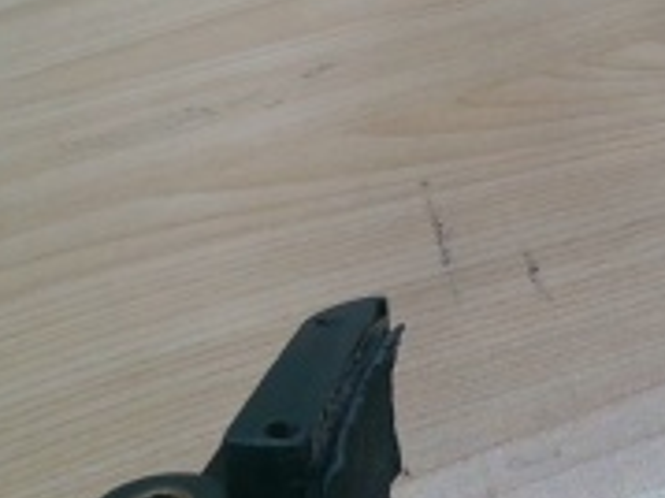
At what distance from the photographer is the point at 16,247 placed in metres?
0.254

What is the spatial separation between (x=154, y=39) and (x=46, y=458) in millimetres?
143

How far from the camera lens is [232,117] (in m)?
0.262

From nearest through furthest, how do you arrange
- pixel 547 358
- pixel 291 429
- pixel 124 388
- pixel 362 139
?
pixel 291 429 < pixel 547 358 < pixel 124 388 < pixel 362 139

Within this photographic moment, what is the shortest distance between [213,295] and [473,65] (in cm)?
10.4

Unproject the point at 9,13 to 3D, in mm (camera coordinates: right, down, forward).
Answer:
(-108, -81, 314)

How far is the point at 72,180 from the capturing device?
0.263 metres

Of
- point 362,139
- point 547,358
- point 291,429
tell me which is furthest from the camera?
point 362,139

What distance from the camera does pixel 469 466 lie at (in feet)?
0.600

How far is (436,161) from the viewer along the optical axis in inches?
9.18

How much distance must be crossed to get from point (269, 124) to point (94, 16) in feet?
0.281

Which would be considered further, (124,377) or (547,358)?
(124,377)

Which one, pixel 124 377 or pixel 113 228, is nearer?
pixel 124 377

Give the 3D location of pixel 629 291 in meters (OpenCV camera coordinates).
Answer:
(0.075, 0.010, 0.195)

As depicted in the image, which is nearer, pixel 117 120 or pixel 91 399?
pixel 91 399

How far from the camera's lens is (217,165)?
0.829 ft

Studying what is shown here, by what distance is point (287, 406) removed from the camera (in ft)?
0.259

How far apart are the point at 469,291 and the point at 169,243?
0.087 m

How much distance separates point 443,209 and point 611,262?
0.049 m

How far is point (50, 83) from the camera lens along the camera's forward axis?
289mm

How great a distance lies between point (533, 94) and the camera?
0.238 metres

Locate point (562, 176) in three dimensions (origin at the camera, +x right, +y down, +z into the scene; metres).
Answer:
(0.064, -0.020, 0.219)

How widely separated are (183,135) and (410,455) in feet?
0.416
